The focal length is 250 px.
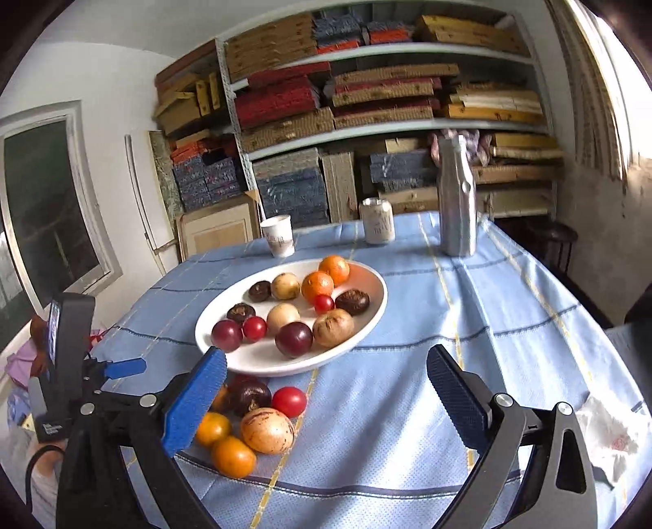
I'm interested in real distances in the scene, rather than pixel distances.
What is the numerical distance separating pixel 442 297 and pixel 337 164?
1186 mm

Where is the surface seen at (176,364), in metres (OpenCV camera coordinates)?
(-0.217, 0.125, 0.298)

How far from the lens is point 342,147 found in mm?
1356

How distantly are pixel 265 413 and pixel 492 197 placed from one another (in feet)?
4.641

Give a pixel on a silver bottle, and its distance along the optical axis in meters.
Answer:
(457, 195), 0.364 meters

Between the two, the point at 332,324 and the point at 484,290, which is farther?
the point at 484,290

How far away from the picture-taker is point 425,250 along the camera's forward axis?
45.7cm

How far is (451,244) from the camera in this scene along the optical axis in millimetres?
408

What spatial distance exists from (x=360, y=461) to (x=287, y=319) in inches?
7.19

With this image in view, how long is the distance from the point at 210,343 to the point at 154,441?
0.257m

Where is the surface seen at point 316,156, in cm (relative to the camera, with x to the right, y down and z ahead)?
(-6.1, -67.5, 129.2)

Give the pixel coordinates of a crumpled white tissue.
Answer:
(607, 431)

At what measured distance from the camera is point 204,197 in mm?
1520

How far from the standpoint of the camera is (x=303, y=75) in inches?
37.73

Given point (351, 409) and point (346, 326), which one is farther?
point (346, 326)

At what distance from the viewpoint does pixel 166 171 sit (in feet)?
4.578

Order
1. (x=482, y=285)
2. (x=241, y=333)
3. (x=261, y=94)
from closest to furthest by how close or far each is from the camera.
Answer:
(x=241, y=333) < (x=482, y=285) < (x=261, y=94)

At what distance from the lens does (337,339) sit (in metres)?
0.245

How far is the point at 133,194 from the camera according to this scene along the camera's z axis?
116.3 centimetres
